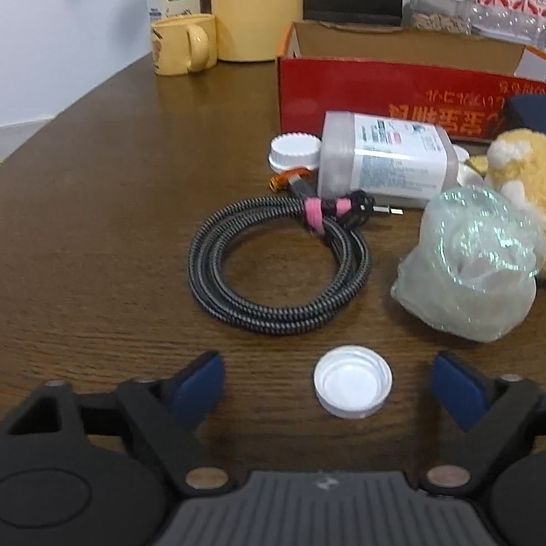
Query: Is it correct to say that the mug sits nearer to the camera than the small white bottle cap at (353, 381)?
Result: no
Query: If the robot collected items in top-down order as shown in the photo, which of the small white bottle cap at (353, 381) or the mug would be collected earlier?
Result: the mug
Query: Is pulling the mug to the right in the photo a way to move it away from the small white bottle cap at (353, 381)?
Result: no
Query: Once the image is turned upside down by a half-turn rotation, is the mug on the left or right of the small white bottle cap at (353, 381)?
Result: right
Query: To move the open red cardboard box at (443, 99) off the picture by the shortest route, should it be slid right or left?
Result: right
